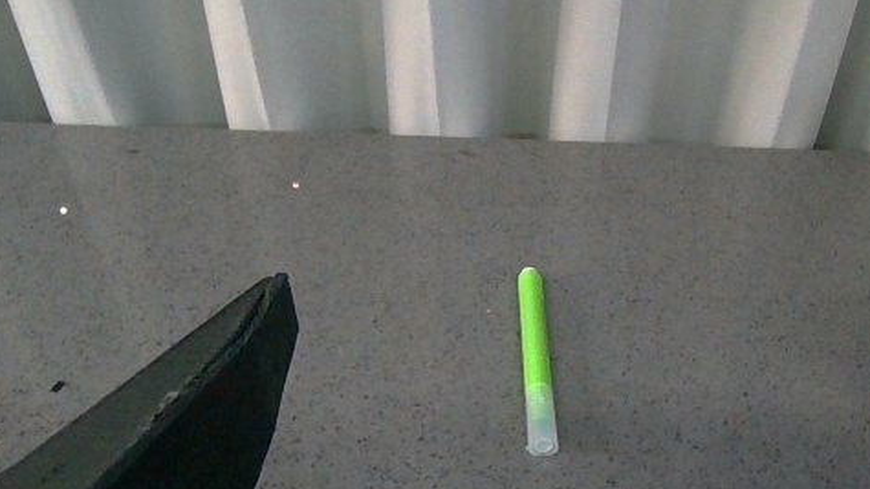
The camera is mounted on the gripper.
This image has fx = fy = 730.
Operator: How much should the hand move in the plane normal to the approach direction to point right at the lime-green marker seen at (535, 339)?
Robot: You'd move 0.4 cm right and 24.8 cm down.
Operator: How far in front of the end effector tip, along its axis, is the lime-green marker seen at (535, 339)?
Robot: About 24.8 cm, forward only.
